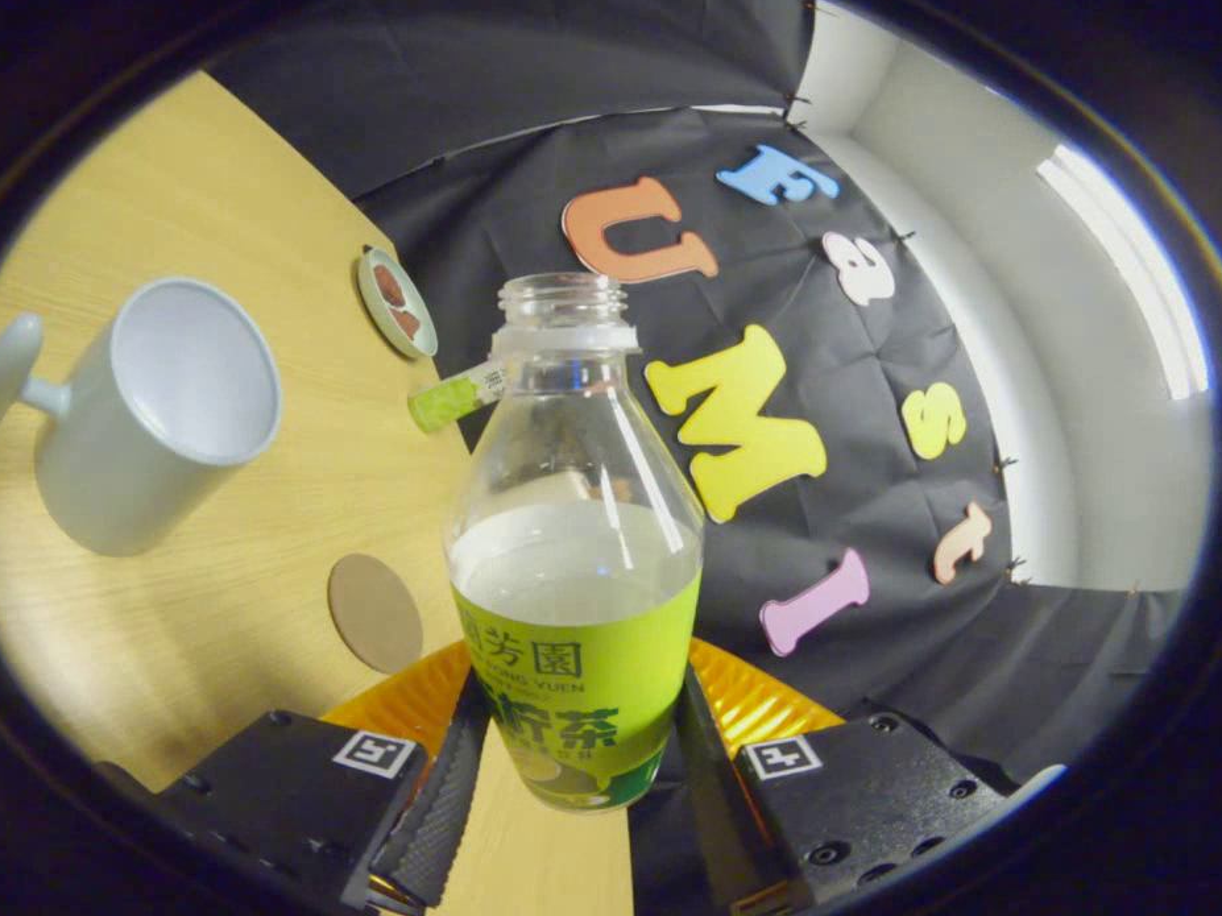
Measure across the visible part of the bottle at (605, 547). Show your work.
Physical size ≈ 5.7 cm
Edge pixels: (457, 519), (701, 565)
Size in pixels = sqrt((701 - 457)^2 + (565 - 519)^2) = 248 px
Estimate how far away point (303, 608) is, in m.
0.199
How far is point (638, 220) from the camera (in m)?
0.734
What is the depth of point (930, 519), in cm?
79.1
